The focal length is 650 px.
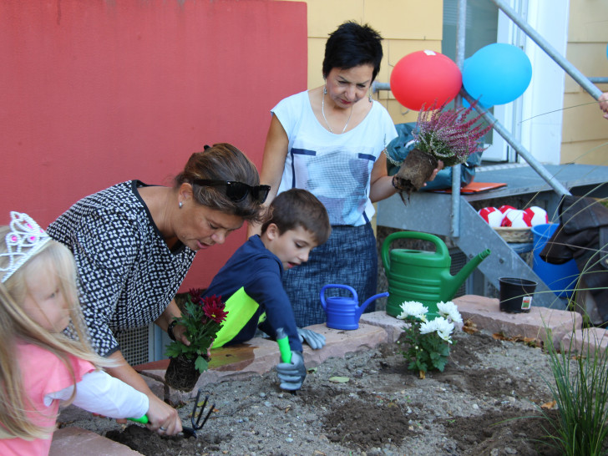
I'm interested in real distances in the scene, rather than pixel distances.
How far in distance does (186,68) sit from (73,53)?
63 centimetres

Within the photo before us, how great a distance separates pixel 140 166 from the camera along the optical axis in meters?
3.51

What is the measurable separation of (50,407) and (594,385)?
5.13ft

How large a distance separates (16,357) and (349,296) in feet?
7.37

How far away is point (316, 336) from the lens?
2984 mm

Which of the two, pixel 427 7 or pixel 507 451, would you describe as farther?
pixel 427 7

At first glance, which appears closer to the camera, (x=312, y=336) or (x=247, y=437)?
(x=247, y=437)

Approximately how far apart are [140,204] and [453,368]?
1.64 m

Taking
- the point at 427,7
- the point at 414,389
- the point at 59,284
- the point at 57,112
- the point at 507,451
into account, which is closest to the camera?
the point at 59,284

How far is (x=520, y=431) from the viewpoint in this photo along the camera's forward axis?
2184 mm

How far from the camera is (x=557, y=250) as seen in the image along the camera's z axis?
147 inches

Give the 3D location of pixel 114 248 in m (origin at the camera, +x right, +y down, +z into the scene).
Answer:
(-0.59, 0.06, 2.02)

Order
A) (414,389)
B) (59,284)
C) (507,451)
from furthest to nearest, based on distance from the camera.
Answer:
(414,389), (507,451), (59,284)

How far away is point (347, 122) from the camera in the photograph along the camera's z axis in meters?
3.41

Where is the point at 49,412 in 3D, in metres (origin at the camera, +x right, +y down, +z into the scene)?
(-0.65, 0.47, 1.68)

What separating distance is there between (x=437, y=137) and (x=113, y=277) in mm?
1854

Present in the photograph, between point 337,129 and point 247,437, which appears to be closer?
point 247,437

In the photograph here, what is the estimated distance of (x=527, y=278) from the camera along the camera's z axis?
3.84m

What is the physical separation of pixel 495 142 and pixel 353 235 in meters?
3.07

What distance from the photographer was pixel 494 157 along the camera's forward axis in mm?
6102

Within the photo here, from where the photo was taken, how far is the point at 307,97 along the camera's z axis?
3371 millimetres

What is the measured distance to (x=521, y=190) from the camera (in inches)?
186

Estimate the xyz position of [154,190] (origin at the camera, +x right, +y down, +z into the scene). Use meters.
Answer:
(-0.51, -0.13, 2.22)
